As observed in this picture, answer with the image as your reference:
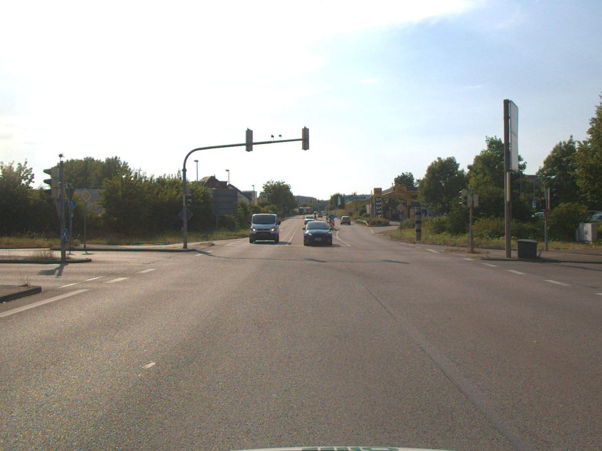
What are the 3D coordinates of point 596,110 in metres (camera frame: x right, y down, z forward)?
(16.14, -6.00, 32.73)

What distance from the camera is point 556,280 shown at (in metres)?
16.5

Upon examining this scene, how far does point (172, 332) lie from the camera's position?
861cm

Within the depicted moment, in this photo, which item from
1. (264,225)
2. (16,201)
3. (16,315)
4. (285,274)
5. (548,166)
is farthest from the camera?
(548,166)

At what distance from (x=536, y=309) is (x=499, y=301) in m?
1.23

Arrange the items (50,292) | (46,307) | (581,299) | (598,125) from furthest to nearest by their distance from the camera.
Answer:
(598,125) → (50,292) → (581,299) → (46,307)

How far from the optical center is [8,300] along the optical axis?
11856 mm

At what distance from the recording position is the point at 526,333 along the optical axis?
27.9 ft

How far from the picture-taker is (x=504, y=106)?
25029mm

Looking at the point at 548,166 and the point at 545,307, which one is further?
the point at 548,166

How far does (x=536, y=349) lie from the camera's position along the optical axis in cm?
746

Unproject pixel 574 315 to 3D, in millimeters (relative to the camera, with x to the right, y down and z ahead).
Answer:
(4662, 1461, 10245)

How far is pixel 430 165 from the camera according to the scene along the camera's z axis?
72.1m

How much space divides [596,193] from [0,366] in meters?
32.5

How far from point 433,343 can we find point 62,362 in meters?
4.46

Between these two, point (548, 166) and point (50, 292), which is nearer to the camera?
point (50, 292)

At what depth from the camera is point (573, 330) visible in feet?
29.0

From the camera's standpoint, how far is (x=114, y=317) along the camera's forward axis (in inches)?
392

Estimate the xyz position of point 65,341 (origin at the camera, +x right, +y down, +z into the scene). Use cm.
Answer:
(-306, 144, 798)

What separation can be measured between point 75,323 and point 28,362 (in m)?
2.54

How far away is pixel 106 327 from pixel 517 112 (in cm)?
2224

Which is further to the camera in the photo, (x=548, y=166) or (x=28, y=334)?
(x=548, y=166)

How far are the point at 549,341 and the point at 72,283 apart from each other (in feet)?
38.3
